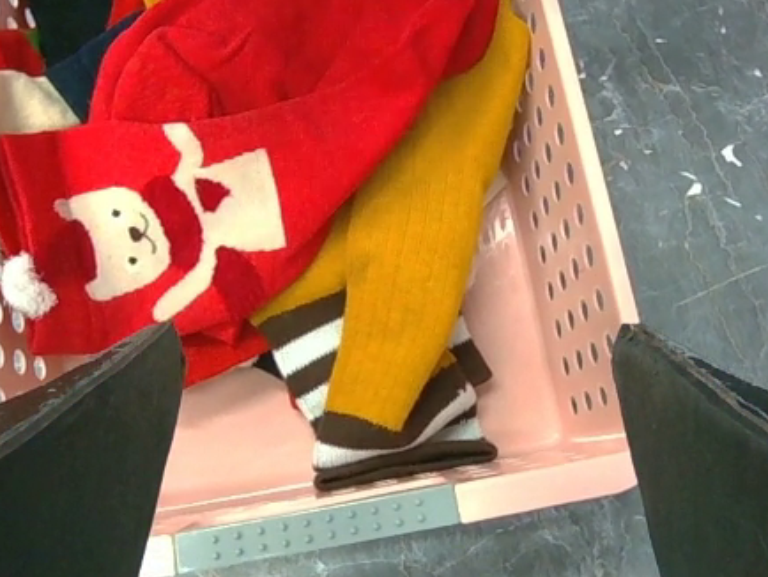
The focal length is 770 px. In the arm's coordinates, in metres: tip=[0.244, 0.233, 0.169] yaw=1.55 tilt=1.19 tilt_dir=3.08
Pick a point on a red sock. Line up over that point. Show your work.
Red sock: at (285, 61)
Where the gripper would land: (371, 407)
Offset right in the picture ≈ -0.034 m
Offset up in the picture ≈ 0.125 m
Picture right, in the arm's axes = (cos(yaw), sin(yaw)) = (cos(1.55), sin(1.55)) = (0.021, 1.000)
Picture up, in the arm's axes = (-sin(yaw), cos(yaw)) = (-1.000, 0.021)
Move = offset right · picture right + offset up · picture up = -0.034 · (0.021, 1.000) + 0.125 · (-1.000, 0.021) = (-0.126, -0.031) m
Target = tip + move = (0.244, 0.233) + (-0.126, -0.031) = (0.118, 0.202) m
Length of the move = √((-0.126)² + (-0.031)²) = 0.130 m
Lined up to begin with (within 0.02 m)? 0.130 ≥ 0.02, so no
